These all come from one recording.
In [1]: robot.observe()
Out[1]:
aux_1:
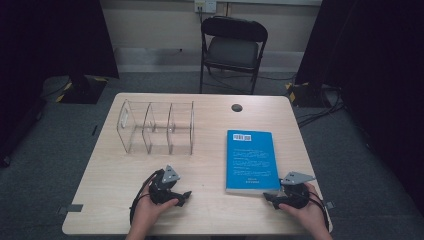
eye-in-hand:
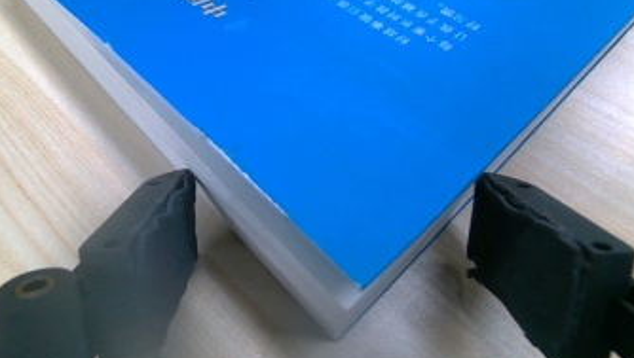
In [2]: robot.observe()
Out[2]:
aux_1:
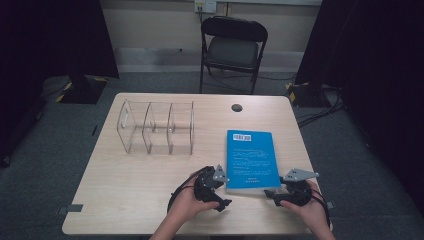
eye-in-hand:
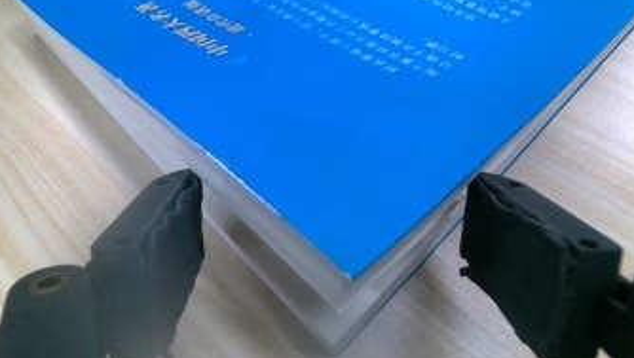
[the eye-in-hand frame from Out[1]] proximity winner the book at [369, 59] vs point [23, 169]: The book at [369, 59]
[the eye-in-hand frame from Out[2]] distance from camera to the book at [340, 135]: 3.4 inches
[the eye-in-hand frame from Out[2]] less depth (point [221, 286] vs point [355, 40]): Point [355, 40]
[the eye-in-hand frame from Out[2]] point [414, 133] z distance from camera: 3.4 inches
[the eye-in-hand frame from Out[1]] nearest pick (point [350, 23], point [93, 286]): Point [93, 286]
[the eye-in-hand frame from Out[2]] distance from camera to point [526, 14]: 4.2 inches
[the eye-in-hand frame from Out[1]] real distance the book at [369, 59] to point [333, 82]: 0.4 inches
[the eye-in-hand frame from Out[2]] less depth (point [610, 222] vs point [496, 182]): Point [496, 182]
